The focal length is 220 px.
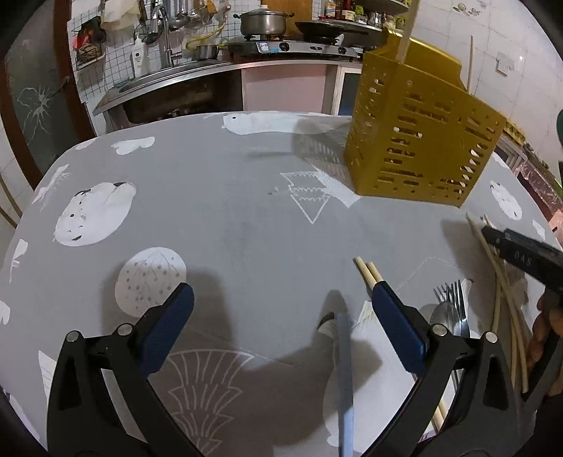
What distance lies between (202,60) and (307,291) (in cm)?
123.4

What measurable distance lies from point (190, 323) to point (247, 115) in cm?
27.1

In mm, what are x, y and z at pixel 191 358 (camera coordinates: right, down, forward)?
(-53, 80, 103)

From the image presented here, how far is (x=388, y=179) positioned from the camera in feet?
0.609

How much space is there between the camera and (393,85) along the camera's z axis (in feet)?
0.387

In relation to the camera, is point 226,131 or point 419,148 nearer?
point 419,148

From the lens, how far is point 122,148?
241 millimetres

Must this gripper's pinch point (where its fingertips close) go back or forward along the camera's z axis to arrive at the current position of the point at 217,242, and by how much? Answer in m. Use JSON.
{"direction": "forward", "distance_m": 0.025}

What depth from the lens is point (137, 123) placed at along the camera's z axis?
70.9 centimetres

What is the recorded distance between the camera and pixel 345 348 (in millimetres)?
112

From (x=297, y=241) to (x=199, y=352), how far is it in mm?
103

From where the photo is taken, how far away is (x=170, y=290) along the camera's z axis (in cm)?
12.9

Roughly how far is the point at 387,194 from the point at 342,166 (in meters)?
0.058

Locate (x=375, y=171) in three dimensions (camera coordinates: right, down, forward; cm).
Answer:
(8.5, -4.7, 17.9)

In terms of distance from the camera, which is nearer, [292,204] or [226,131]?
[292,204]

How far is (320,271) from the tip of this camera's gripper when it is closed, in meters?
0.031

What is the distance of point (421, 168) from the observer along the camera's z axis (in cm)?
17.0

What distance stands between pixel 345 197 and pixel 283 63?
0.914m

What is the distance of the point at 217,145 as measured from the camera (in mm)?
237

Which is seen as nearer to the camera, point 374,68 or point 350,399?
point 350,399

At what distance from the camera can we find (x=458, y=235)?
0.560 feet

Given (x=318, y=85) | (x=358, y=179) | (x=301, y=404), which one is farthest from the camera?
(x=318, y=85)

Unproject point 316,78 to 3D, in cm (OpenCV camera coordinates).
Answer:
(19.5, -81.0, 100.6)

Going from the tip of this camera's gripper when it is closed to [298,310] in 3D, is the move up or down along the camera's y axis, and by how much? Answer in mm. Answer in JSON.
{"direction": "down", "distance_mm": 19}

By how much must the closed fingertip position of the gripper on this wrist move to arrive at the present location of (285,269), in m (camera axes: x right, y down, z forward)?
(0.003, -0.004, 0.015)

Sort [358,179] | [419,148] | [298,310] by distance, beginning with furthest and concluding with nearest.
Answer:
[358,179] > [419,148] > [298,310]

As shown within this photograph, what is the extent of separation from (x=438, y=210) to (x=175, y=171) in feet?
0.943
